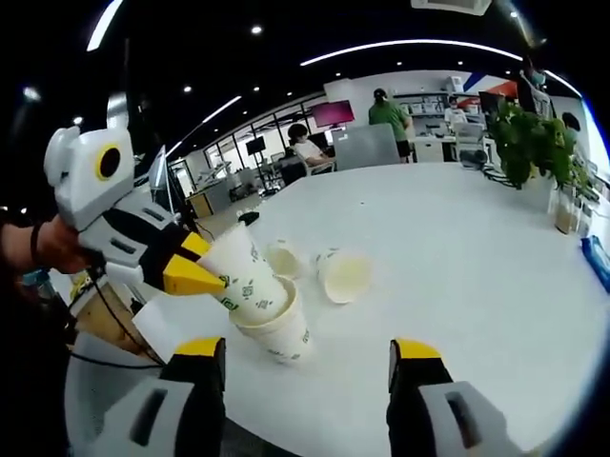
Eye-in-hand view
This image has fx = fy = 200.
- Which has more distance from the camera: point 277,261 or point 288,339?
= point 277,261
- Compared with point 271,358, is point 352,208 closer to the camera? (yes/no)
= No.
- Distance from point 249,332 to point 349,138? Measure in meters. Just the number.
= 1.413
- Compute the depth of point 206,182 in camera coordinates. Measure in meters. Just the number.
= 4.584
